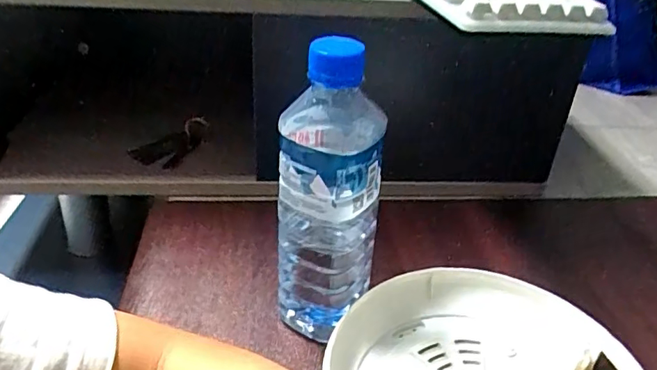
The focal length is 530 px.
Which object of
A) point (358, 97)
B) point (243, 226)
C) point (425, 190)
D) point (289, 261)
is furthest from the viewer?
point (425, 190)

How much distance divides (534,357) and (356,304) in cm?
13.3

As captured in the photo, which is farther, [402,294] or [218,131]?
[218,131]

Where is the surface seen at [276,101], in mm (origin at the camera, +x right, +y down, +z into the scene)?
(-54, -87, 551)

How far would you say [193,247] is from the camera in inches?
18.90

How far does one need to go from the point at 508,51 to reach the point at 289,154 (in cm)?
19.9

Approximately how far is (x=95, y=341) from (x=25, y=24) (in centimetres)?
32.3

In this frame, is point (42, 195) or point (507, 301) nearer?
point (507, 301)

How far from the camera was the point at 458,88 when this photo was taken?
0.449 metres

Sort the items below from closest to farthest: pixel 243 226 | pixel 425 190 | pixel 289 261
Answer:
pixel 289 261 → pixel 243 226 → pixel 425 190

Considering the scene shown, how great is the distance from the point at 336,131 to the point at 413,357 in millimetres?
171

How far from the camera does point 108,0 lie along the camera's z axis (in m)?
0.431

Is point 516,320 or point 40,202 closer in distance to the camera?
point 516,320

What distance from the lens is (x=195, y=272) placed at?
0.451 m

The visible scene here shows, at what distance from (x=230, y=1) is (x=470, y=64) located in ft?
0.685

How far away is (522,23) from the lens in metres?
0.381

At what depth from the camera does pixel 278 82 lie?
0.533 meters

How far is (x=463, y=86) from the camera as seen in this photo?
1.474 feet

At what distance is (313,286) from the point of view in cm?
38.9

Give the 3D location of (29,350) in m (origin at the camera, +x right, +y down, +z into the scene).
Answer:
(-0.131, 0.072, 0.232)

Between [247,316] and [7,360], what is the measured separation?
0.687 feet

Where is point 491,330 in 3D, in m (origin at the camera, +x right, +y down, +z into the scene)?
(0.121, 0.109, 0.397)

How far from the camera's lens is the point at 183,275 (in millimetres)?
449
